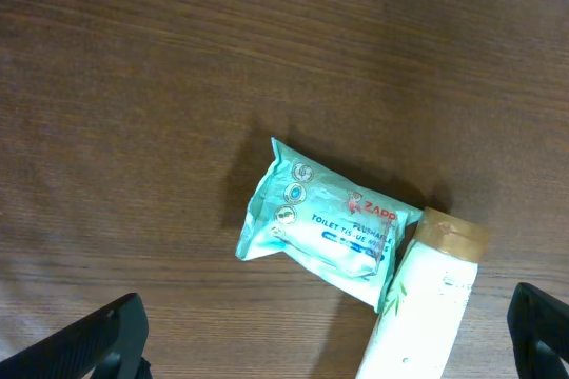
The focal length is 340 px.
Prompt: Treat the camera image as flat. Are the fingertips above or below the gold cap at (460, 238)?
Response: Below.

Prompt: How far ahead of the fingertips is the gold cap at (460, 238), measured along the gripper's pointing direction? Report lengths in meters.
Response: About 0.123 m.

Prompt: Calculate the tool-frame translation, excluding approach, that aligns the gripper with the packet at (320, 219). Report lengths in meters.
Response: 0.001 m to the right; 0.041 m down.

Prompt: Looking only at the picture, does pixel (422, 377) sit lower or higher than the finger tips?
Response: Lower.

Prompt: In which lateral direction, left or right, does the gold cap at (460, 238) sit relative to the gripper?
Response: Right.

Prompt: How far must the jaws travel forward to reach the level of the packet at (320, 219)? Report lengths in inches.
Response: About 4.7 in.

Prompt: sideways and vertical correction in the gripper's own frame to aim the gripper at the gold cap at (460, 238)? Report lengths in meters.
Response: 0.096 m to the right; 0.059 m down.

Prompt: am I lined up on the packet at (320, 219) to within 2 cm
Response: No.

